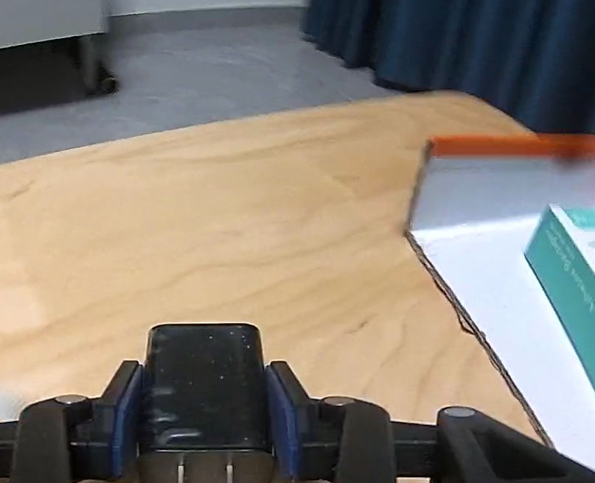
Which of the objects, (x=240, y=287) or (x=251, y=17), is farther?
(x=251, y=17)

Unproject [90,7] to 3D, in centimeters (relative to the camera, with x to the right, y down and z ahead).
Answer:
(-39.4, -46.9, 96.4)

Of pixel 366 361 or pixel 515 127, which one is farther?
pixel 515 127

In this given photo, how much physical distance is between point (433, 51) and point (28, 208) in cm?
136.1

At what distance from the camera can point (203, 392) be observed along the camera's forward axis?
138 mm

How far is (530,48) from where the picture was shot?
1103 millimetres

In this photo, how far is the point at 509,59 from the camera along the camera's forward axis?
3.880 ft

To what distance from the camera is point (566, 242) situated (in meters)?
0.21

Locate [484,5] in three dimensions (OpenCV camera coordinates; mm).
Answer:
(453, -541, 1149)

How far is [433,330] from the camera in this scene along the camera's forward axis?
0.20 m

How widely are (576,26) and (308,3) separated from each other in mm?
883

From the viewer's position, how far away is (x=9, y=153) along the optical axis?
0.94m

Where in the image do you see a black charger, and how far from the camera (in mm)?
[204, 402], 135 mm

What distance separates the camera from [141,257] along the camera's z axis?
209 millimetres

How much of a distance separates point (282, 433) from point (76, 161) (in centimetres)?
19.4

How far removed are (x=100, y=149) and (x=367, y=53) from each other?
140.1cm

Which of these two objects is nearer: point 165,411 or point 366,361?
point 165,411

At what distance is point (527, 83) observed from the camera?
3.678ft
